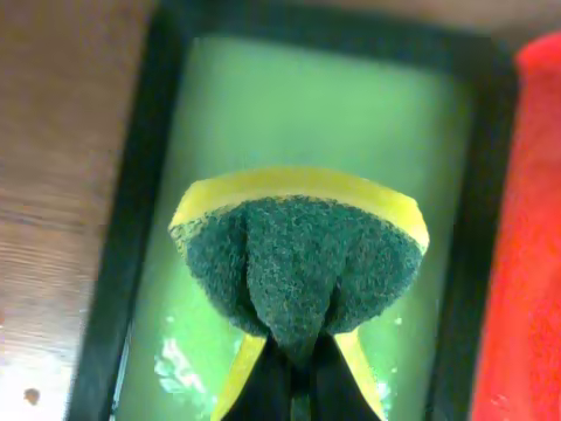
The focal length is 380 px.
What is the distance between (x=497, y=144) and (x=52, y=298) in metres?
0.265

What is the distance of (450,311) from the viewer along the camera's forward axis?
0.666 feet

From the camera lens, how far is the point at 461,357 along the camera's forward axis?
188 mm

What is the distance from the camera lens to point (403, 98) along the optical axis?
21.9 cm

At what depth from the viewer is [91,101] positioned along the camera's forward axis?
238 millimetres

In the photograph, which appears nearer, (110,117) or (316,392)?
(316,392)

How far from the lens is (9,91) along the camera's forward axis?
0.242 meters

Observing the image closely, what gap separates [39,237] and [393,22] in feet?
0.768

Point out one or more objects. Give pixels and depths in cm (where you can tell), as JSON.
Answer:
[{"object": "dark green tray", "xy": [282, 107], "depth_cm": 22.4}, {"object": "folded sponge", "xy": [302, 268]}]

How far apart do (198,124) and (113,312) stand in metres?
0.114

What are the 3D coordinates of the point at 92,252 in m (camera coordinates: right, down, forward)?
(-0.110, 0.024, 0.230)

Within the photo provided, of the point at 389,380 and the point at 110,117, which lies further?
the point at 110,117

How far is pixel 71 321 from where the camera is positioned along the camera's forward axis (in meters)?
0.227

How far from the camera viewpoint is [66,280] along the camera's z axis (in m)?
0.230

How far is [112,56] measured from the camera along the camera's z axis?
24.0 centimetres

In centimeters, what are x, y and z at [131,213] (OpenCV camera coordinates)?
(-7.8, 0.2, 20.5)

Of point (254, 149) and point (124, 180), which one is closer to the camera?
point (124, 180)

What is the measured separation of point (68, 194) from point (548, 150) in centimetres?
28.8
